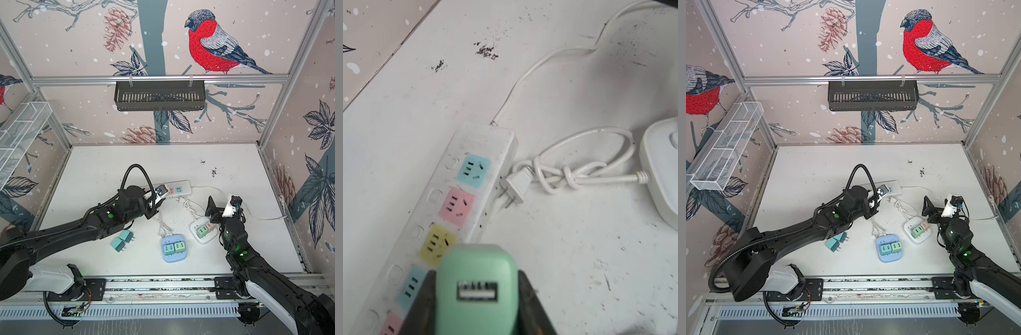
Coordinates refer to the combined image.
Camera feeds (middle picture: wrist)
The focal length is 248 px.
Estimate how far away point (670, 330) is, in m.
0.190
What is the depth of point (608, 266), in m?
0.222
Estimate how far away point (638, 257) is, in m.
0.218
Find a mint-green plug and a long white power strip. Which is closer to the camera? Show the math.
Mint-green plug: pixel (477, 306), depth: about 7.2 cm
Long white power strip: pixel (469, 169), depth: about 29.0 cm
Comparison: 7.2 < 29.0
Closer: mint-green plug
